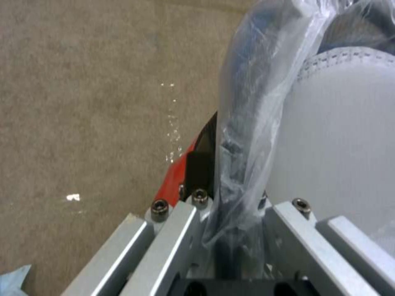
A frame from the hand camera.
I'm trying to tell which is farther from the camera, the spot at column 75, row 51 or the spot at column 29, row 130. For the spot at column 75, row 51 versus the spot at column 29, row 130, the deeper object is the spot at column 75, row 51.
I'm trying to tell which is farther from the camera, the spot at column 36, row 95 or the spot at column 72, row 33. For the spot at column 36, row 95 versus the spot at column 72, row 33, the deeper object is the spot at column 72, row 33.
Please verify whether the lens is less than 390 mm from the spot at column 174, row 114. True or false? false
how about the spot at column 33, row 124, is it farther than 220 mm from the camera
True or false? true
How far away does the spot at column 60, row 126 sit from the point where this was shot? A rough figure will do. The distance from the camera to the spot at column 60, row 126 is 484 mm.
